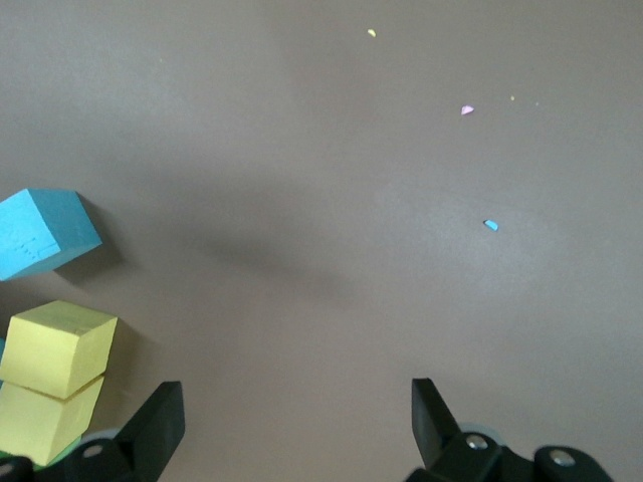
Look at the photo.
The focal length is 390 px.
How far forward of the tool tip is the light blue block at x=47, y=230, along the tool axis (cm)?
17.0 centimeters along the approach axis.
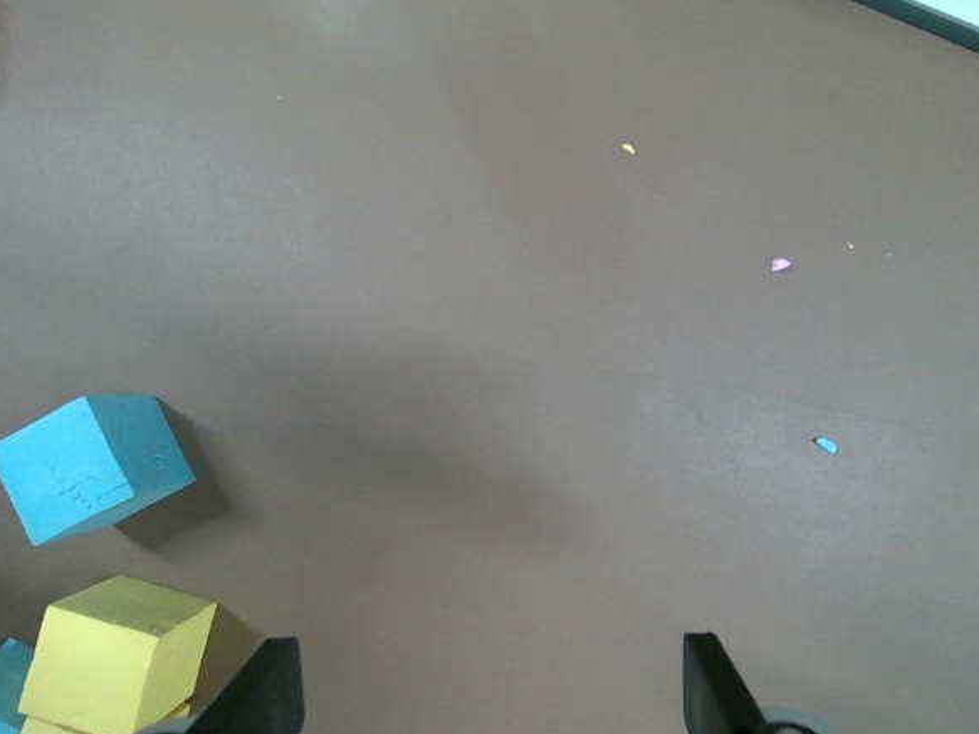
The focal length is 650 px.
How far forward of the tool tip is the yellow block at x=120, y=647, along the tool axis (cm)?
16.5 centimeters along the approach axis.
